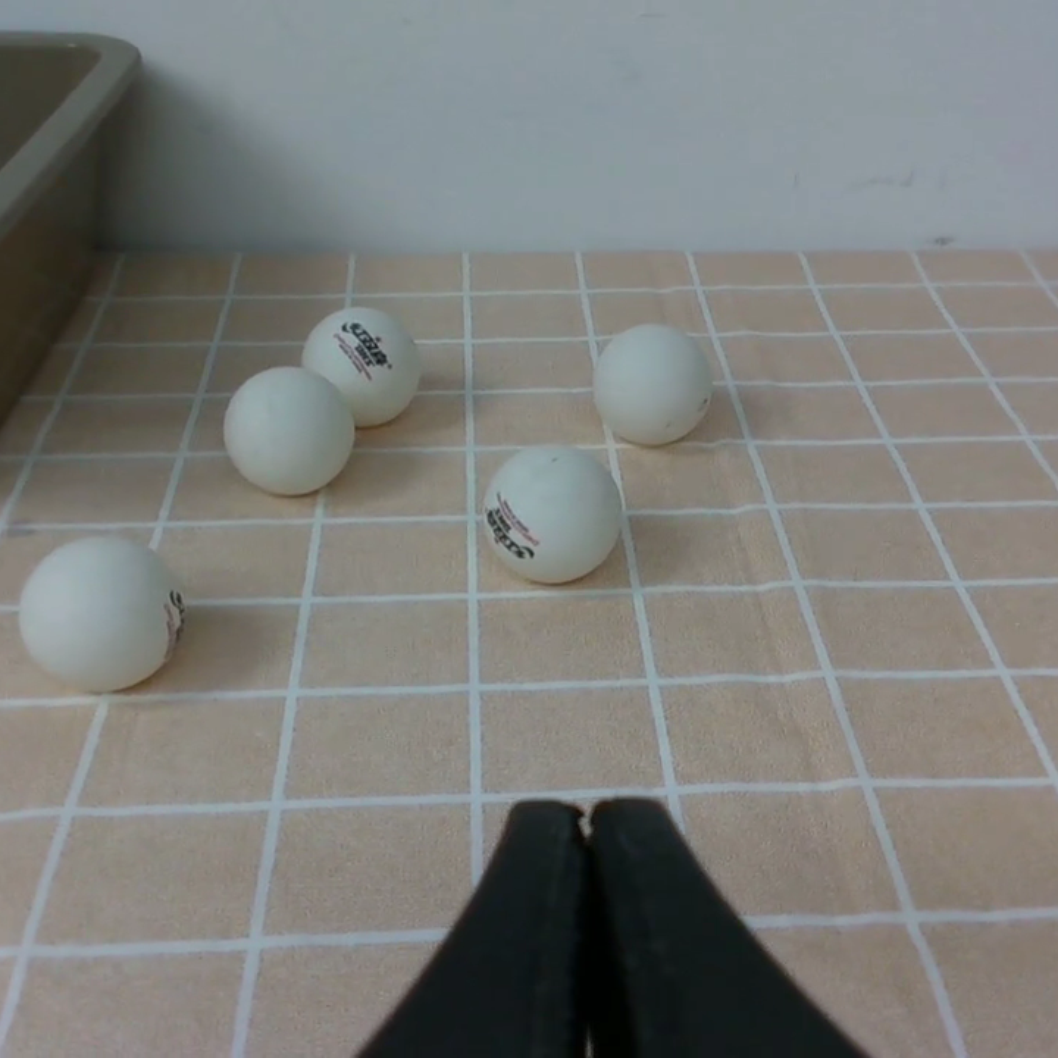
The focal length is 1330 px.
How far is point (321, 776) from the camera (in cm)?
32.7
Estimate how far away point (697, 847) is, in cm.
31.0
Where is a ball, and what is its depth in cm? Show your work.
Pixel: (550, 501)
Opposite edges: (503, 562), (601, 464)
Size in the image = sqrt((601 - 503)**2 + (562 - 464)**2) = 139 px
Real size ~ 3.9 cm
Distance = focal length * real size / size in the image = 1330 * 3.9 / 139 = 37.3 cm
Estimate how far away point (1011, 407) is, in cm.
47.3
